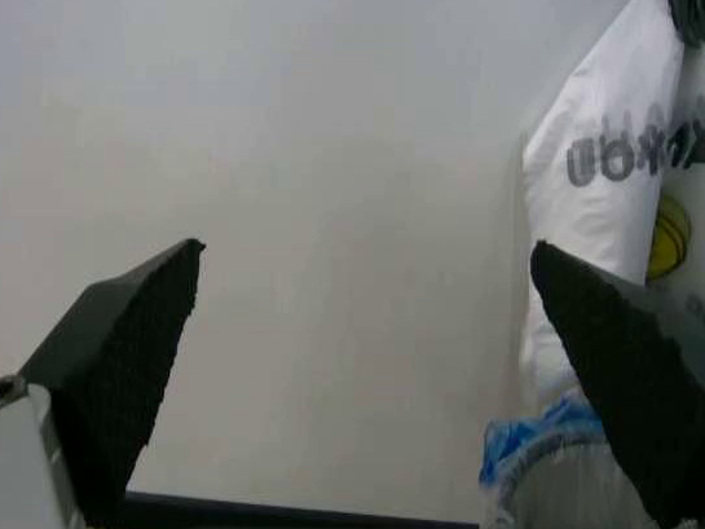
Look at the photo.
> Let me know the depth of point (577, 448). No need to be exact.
36 centimetres
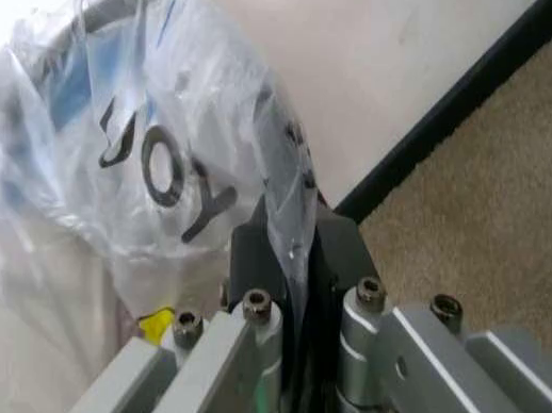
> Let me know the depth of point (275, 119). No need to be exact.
11 centimetres
